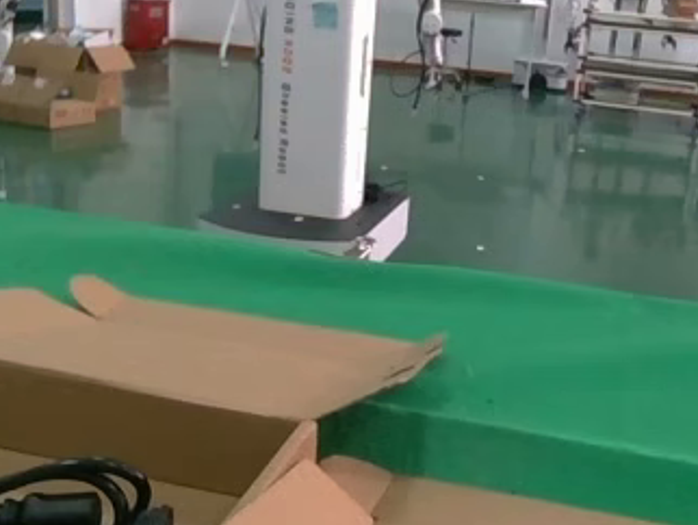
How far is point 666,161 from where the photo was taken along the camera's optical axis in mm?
4780

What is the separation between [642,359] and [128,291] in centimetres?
43.0

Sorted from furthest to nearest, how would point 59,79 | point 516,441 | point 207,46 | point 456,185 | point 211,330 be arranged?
point 207,46, point 59,79, point 456,185, point 211,330, point 516,441

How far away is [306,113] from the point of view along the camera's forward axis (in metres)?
2.556

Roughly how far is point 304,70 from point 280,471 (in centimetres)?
220.9

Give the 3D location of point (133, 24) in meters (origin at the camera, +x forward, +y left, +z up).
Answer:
(7.022, 1.712, 1.913)

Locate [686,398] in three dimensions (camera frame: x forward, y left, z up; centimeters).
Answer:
(57.7, -23.7, -9.6)

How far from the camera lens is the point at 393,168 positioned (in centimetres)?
442.1

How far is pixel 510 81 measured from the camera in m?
6.546

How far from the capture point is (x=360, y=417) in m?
0.524

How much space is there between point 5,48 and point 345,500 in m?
5.614

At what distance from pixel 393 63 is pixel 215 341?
6080 mm

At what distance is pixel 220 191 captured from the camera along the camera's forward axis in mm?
3940

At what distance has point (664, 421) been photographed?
545 millimetres

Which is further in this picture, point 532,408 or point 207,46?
point 207,46

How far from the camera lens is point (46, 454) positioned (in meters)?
0.506

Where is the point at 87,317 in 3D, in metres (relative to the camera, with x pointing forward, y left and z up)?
(0.677, 0.195, -0.041)

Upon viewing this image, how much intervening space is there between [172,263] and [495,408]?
1.244 ft

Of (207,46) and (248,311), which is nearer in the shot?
(248,311)

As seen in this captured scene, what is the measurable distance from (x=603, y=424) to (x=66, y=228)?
0.580 metres

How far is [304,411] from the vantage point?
18.54 inches

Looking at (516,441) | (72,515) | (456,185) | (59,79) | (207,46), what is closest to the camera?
(72,515)
